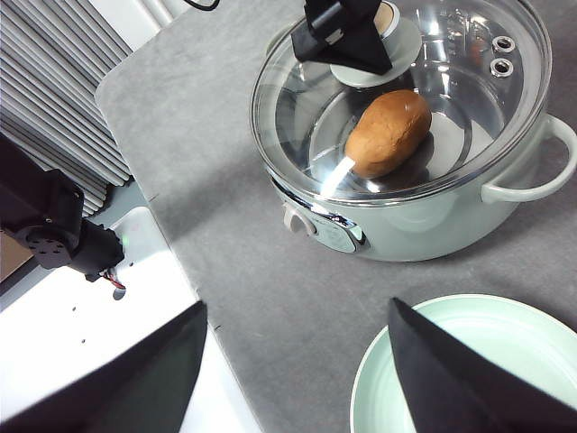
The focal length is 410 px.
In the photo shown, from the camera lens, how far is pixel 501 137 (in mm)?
286

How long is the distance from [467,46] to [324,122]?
158 mm

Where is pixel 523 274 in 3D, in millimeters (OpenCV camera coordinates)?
(202, 53, 366)

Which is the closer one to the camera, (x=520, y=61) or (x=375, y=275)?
(x=520, y=61)

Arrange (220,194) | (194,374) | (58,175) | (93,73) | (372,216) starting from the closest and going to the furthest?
1. (194,374)
2. (372,216)
3. (58,175)
4. (220,194)
5. (93,73)

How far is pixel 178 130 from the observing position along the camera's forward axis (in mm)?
613

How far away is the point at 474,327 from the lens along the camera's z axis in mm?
352

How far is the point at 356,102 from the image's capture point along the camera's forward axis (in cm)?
45.7

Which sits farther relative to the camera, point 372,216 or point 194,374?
point 372,216

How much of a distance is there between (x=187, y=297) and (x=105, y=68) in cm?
123.6

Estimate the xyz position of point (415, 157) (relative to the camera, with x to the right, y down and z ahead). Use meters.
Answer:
(0.119, -0.058, 0.407)

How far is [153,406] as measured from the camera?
0.284 feet

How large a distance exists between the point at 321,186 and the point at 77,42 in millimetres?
1339

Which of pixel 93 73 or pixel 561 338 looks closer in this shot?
pixel 561 338

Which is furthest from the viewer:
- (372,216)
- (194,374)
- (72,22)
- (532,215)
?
(72,22)

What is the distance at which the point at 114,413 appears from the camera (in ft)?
0.233

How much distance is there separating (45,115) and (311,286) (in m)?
1.380

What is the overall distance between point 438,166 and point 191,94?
1.348 ft

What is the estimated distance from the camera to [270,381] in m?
0.403

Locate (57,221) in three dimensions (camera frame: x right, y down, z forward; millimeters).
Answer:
(-253, 6, 433)

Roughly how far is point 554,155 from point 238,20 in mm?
522

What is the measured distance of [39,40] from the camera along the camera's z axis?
1.256m

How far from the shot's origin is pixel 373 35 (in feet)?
0.951
